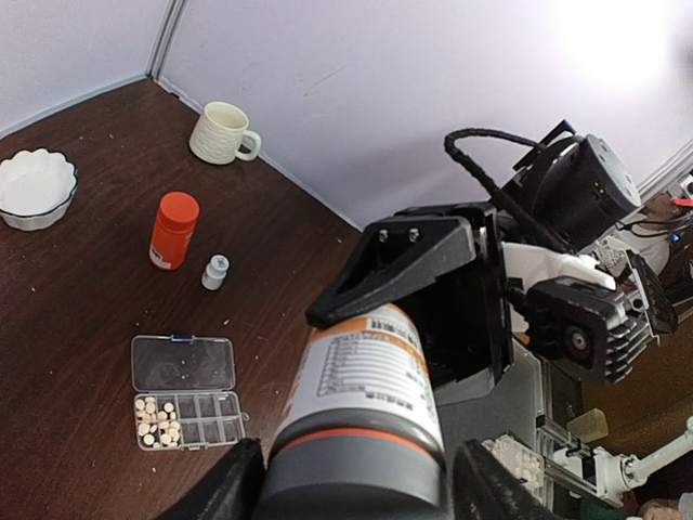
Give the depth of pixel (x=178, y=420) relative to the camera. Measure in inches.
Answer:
Around 14.1 inches
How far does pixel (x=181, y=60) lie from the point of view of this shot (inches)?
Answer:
Around 27.7 inches
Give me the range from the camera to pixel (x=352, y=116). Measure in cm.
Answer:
Around 69.3 centimeters
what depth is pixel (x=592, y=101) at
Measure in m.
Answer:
Around 0.527 meters
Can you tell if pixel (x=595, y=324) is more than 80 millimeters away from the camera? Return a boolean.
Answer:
True
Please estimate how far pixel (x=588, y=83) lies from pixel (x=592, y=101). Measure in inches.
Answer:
Around 1.3 inches
